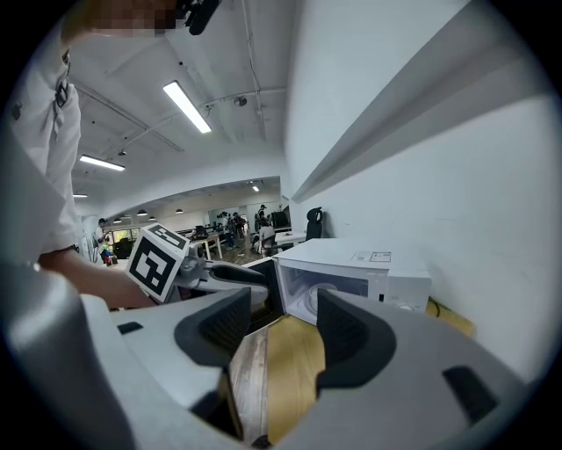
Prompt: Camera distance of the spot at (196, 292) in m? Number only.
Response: 0.15

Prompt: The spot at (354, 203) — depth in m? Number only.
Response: 0.88

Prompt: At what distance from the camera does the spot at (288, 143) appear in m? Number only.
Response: 2.44

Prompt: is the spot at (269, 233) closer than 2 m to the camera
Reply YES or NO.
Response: NO

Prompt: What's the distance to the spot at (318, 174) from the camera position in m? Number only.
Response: 1.31

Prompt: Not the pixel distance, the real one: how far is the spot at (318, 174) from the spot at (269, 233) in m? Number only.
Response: 2.16

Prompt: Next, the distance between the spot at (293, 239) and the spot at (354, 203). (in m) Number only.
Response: 1.38

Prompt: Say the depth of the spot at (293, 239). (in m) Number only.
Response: 2.16

